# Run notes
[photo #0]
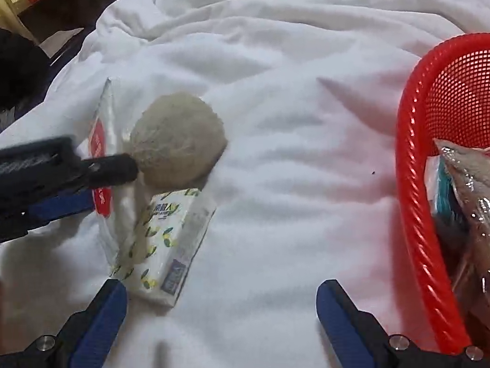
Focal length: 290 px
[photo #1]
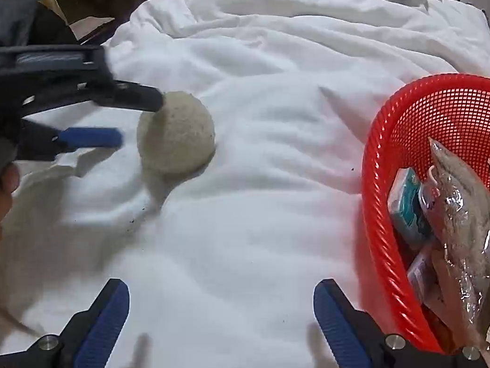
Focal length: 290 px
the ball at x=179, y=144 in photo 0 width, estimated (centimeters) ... 6
